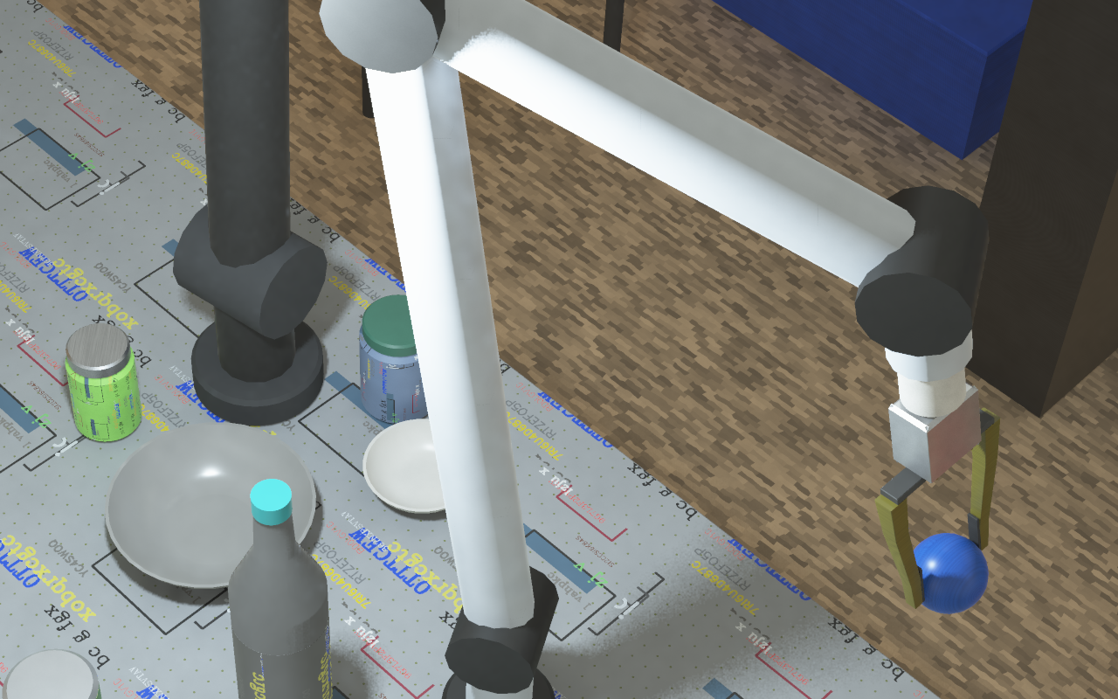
Q: Let me know the depth of the bottle at (279, 607).
A: 1.74 meters
Q: Report the depth value at the ball at (951, 572).
A: 1.59 meters
Q: Pixel (566, 477) and pixel (1049, 319): which one is nearer to the camera?
A: pixel (566, 477)
Q: Compute the depth of the bowl at (404, 467) in camera coordinates.
A: 2.09 meters
Q: please estimate depth for pixel (610, 451)
A: 2.12 meters
Q: what is distance of pixel (190, 508) to the camera
A: 2.04 meters
Q: Tell me the distance from the camera to pixel (231, 420).
A: 2.11 meters
